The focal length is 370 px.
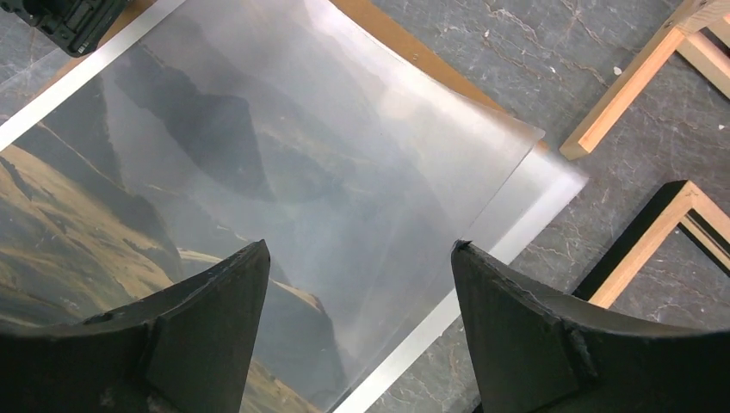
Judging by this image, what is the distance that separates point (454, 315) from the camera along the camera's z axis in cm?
26.7

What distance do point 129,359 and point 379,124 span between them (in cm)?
23.4

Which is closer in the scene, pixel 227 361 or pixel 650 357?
pixel 650 357

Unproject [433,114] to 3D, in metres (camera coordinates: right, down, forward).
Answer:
(0.052, -0.069, 0.277)

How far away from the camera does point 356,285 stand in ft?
0.858

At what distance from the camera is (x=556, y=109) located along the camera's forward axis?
0.288 metres

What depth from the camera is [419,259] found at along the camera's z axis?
267 millimetres

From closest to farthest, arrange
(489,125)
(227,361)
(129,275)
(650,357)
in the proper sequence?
(650,357) → (227,361) → (129,275) → (489,125)

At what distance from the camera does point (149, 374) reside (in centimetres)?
6.6

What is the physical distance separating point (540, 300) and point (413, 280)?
0.182 metres

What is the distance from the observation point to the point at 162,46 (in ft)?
0.863

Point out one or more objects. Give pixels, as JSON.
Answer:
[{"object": "hazy clear sheet", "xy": [388, 146]}]

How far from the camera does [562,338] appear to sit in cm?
6.7

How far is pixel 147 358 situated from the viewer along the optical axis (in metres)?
0.066

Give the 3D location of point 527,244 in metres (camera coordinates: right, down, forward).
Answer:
(0.122, 0.028, 0.276)

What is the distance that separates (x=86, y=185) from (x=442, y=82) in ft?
0.857

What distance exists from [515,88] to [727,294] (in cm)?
23.2

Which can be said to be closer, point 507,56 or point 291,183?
point 291,183
